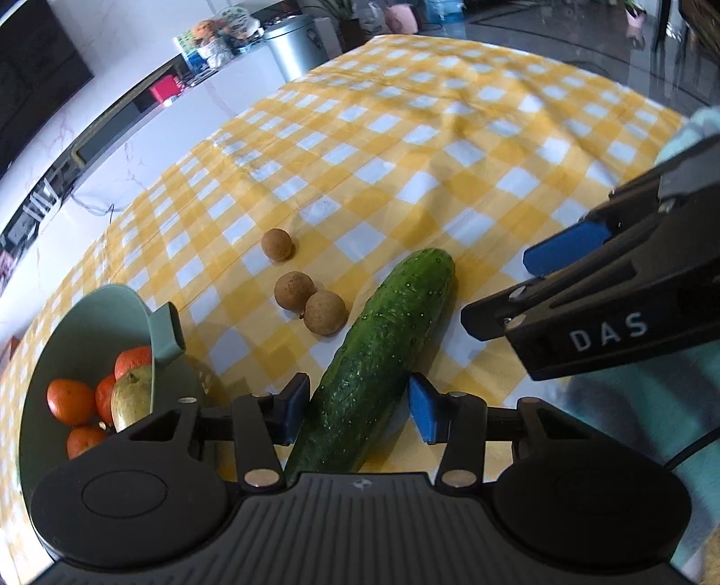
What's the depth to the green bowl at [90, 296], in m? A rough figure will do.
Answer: Approximately 0.19 metres.
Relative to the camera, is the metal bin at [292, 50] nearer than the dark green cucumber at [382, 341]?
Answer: nope
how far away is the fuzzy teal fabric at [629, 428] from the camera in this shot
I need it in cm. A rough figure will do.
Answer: It's roughly 12 centimetres from the lens.
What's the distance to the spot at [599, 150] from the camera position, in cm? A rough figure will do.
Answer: Looks like 23 centimetres.
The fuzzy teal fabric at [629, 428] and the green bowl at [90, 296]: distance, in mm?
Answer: It comes to 352 millimetres.
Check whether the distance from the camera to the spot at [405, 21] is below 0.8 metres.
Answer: nope
